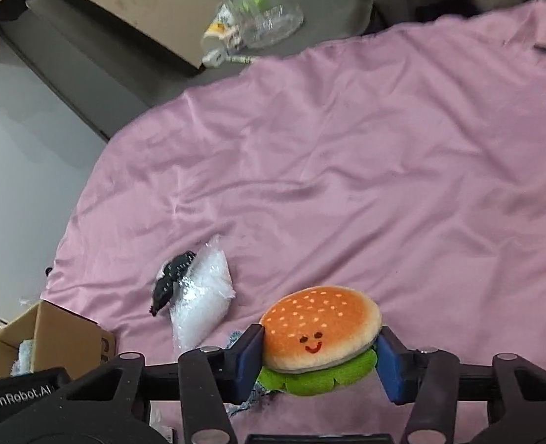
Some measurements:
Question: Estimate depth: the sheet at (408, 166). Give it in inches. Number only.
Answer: 10.5

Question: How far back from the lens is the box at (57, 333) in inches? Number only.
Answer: 11.6

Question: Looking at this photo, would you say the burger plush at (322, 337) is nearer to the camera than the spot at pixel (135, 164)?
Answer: Yep

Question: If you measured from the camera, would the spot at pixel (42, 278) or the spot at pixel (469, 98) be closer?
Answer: spot at pixel (469, 98)

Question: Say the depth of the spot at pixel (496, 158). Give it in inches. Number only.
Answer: 8.9

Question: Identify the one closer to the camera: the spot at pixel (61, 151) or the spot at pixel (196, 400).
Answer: spot at pixel (196, 400)

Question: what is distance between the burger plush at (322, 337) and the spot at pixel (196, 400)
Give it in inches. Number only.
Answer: 2.5

